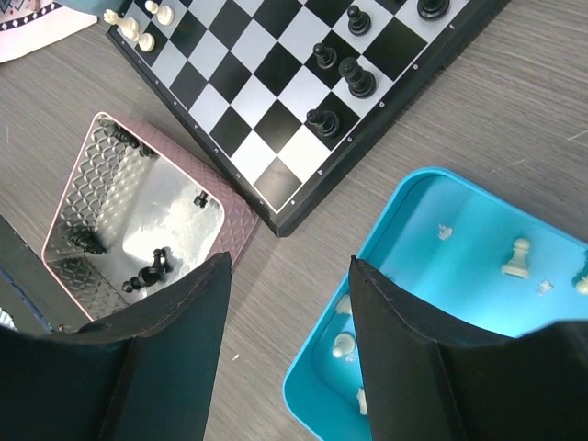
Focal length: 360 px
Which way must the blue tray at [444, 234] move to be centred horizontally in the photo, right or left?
left
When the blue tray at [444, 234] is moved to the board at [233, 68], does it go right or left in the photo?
left
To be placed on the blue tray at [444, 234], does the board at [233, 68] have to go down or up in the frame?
down
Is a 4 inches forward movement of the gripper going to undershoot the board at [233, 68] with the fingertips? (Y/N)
Y
